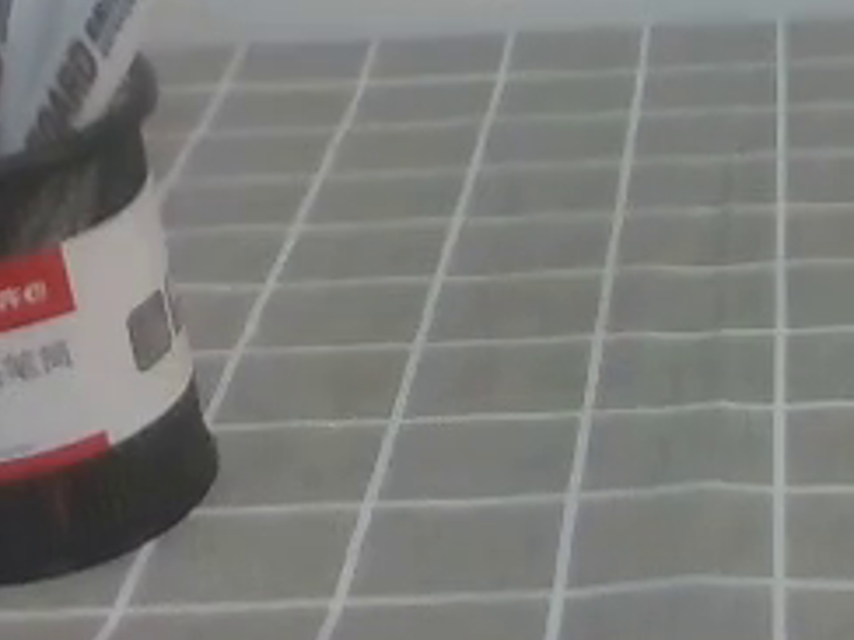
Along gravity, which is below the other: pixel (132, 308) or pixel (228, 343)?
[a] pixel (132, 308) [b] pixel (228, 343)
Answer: [b] pixel (228, 343)
